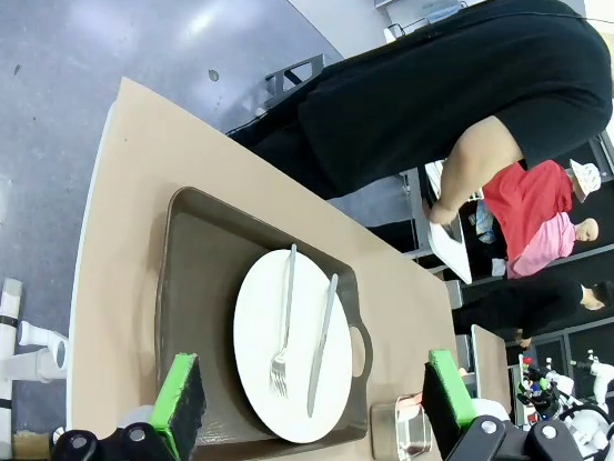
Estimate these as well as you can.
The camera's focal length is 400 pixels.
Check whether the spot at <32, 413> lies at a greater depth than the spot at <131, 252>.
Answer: yes
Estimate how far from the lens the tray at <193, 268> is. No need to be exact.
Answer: 43 cm
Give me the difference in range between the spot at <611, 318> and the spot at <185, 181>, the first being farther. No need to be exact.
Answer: 258 cm
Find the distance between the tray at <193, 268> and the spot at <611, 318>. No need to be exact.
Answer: 410 cm
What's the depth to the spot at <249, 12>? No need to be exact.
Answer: 244 cm
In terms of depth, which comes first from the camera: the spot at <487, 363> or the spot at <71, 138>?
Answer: the spot at <71, 138>
